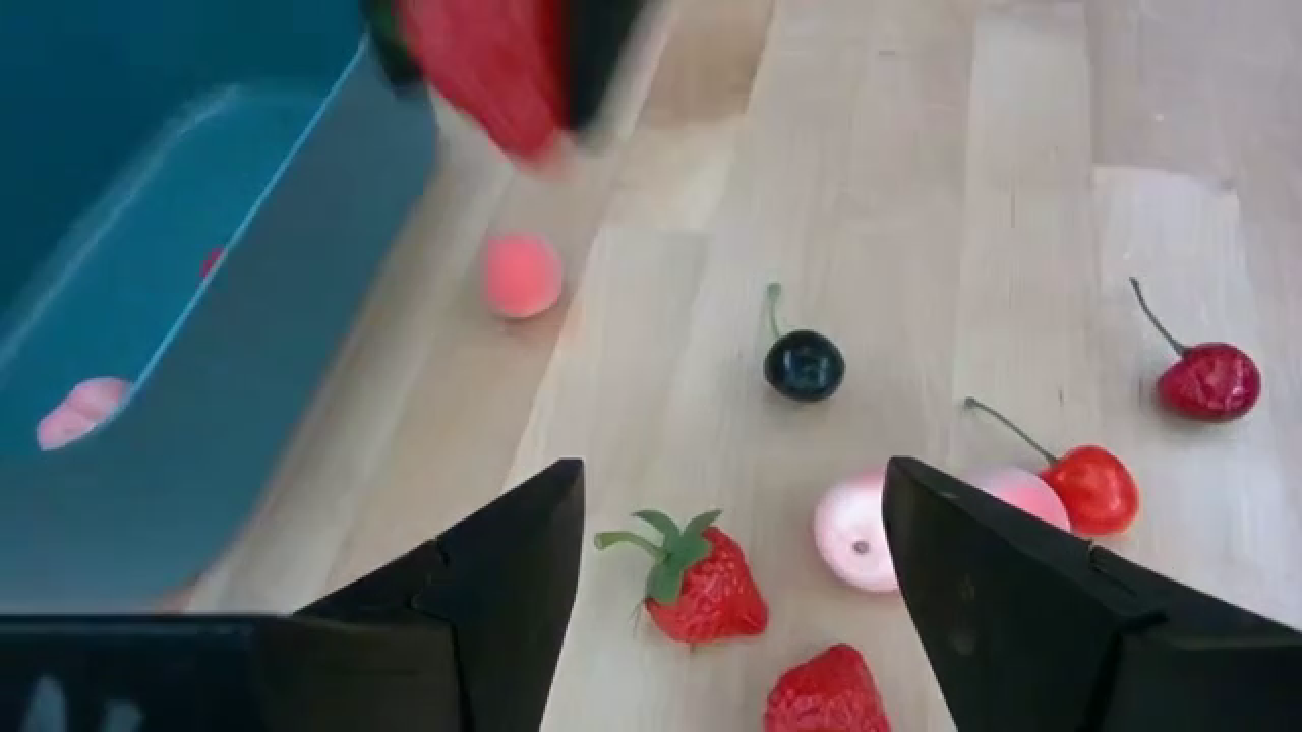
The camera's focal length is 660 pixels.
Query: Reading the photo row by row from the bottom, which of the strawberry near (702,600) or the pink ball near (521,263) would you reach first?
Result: The strawberry
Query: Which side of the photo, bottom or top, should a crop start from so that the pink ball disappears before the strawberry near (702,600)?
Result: Top
